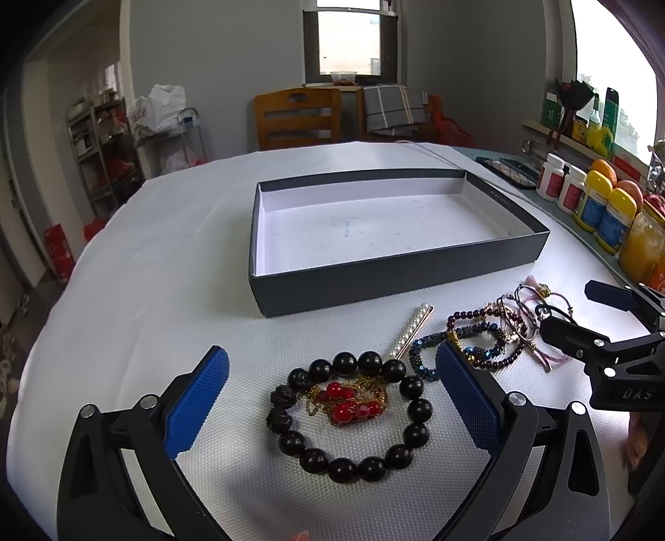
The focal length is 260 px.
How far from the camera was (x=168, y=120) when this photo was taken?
0.77 m

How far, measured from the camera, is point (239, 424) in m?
0.12

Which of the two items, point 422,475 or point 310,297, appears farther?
point 310,297

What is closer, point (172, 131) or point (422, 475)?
point (422, 475)

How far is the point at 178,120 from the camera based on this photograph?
80.1cm

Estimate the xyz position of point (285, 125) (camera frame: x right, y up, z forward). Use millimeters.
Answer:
(-222, 709, 1049)

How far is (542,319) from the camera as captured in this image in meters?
0.16

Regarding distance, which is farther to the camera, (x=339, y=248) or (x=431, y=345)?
(x=339, y=248)

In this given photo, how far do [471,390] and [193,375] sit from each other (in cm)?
9.9

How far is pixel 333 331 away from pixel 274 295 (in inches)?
1.86

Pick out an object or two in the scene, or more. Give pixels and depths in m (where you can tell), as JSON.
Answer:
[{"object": "red-bead gold chain", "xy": [351, 402]}, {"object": "black bead bracelet", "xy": [410, 387]}, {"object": "pearl hair clip", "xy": [410, 331], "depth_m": 0.167}, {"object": "dark grey box", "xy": [387, 281], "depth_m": 0.183}]

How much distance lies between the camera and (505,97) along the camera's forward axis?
0.73 meters

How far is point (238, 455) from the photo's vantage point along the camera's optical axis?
0.356ft

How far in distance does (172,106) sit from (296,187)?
0.99 m

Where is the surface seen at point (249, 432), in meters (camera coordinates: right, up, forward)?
(-0.047, -0.089, 0.120)

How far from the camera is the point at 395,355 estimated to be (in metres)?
0.15

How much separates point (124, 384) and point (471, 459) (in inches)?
9.38

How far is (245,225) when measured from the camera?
0.28m
